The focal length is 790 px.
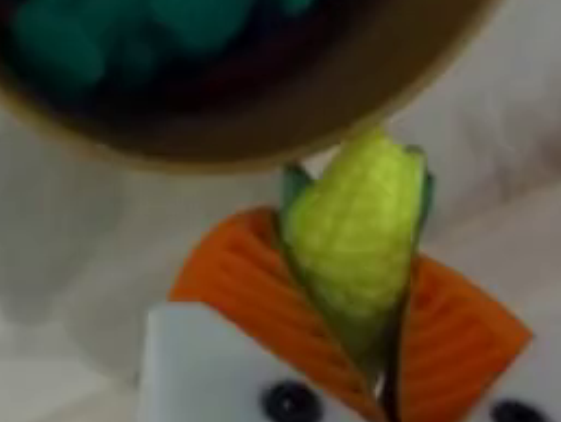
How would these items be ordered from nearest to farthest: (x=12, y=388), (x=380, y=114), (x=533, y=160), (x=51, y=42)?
1. (x=51, y=42)
2. (x=380, y=114)
3. (x=12, y=388)
4. (x=533, y=160)

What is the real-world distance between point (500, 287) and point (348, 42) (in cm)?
16.3

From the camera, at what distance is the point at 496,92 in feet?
1.045

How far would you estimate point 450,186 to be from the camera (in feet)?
1.076

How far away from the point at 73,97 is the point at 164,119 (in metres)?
0.040

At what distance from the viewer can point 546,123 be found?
0.331m

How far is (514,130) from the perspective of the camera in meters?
0.327

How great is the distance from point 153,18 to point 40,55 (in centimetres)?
2.7

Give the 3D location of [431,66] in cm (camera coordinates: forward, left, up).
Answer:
(19.7, -3.4, 3.4)

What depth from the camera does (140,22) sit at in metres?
0.182

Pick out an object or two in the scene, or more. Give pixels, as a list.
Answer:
- olive-green bucket [86, 119]
- yellow-green vegetable [354, 228]

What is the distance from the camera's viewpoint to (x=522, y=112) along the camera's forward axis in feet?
1.068

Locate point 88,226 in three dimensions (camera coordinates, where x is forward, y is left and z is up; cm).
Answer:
(28.5, 7.0, -0.6)

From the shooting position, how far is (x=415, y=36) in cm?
20.9

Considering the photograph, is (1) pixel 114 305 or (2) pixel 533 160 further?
(2) pixel 533 160

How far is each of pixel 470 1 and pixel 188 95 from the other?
8.2 cm

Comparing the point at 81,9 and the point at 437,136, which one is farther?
the point at 437,136

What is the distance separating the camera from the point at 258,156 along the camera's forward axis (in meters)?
0.197
